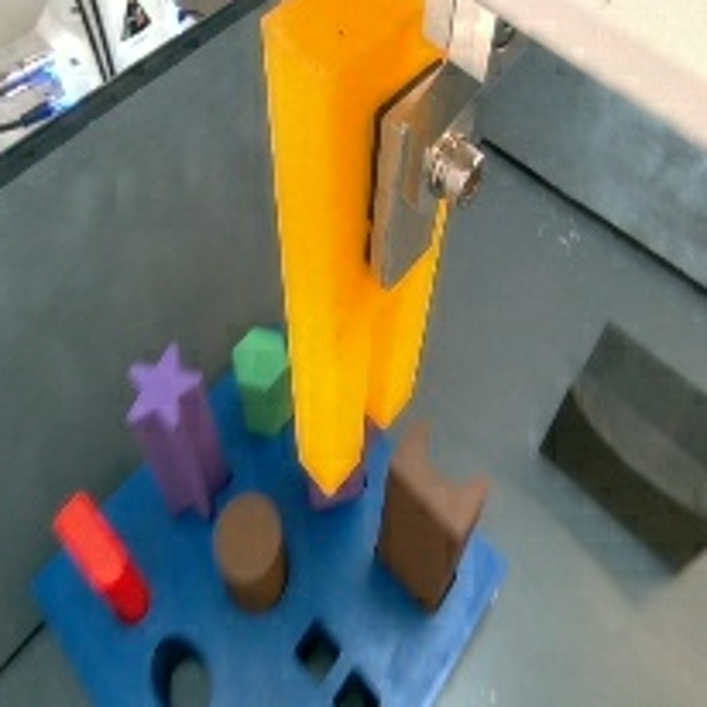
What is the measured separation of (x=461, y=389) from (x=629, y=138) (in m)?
0.282

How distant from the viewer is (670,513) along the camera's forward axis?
397 mm

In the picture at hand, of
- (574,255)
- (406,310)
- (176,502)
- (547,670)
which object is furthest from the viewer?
(574,255)

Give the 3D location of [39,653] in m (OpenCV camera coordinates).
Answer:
(-0.226, 0.163, 0.379)

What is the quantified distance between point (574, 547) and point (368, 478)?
172 mm

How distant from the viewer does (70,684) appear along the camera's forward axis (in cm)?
37.1

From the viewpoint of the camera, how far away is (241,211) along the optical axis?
46.3 cm

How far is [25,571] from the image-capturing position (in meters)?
0.376

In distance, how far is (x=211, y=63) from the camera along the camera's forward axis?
0.440m

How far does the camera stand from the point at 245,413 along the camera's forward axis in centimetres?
39.6

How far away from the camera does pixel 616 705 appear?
1.260ft

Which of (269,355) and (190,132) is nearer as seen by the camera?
(269,355)

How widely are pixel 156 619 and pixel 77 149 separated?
0.258 m

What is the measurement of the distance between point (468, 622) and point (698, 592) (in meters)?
0.197

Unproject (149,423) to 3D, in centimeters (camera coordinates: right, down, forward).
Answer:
(-11.8, 3.1, 30.7)

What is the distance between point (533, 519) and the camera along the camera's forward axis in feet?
1.445

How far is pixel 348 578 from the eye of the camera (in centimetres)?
36.4

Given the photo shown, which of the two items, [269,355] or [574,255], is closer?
[269,355]

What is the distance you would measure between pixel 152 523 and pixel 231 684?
101 mm

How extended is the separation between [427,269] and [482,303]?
1.204 ft

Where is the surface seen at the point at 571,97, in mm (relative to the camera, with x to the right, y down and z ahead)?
(239, -211, 592)

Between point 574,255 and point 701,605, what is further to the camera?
point 574,255

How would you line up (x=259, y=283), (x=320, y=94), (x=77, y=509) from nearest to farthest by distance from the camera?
(x=320, y=94) → (x=77, y=509) → (x=259, y=283)
